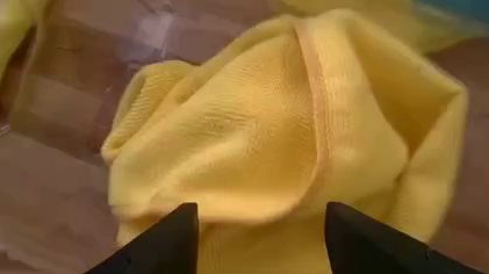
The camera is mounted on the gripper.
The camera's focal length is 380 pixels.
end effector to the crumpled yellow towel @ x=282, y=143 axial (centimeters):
4.7
